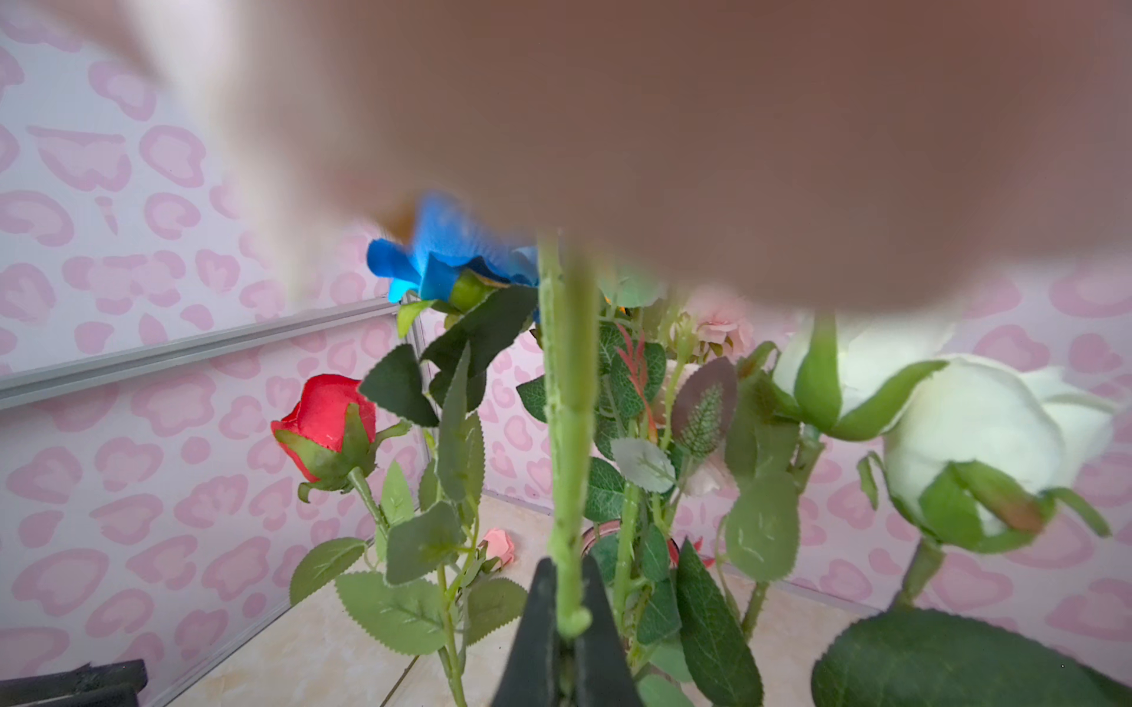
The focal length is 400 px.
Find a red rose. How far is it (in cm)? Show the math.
Location: (316, 420)
Edge pixels: (318, 444), (340, 375)
Span in pixels = √((340 - 318)² + (444 - 375)²) = 72 px
Actual span ≈ 4.1 cm
Depth = focal length · actual span / span in pixels = 400 · 4.1 / 72 = 22.8 cm
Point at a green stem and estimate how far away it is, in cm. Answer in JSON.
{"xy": [631, 506], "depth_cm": 17.0}
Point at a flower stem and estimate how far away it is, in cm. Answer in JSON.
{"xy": [929, 555], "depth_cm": 13.1}
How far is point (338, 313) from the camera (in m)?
0.702
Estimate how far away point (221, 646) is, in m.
0.608
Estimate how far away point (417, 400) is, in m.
0.131
